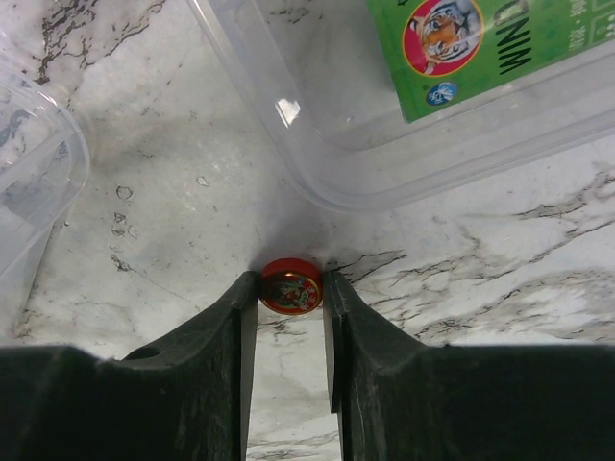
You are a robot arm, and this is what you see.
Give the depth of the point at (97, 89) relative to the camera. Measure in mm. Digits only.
107
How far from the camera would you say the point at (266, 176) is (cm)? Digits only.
12.2
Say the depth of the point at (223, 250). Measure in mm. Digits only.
143
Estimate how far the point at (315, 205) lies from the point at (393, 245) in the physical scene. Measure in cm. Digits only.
3.3
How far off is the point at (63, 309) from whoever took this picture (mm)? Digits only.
170
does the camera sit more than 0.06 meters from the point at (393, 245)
yes
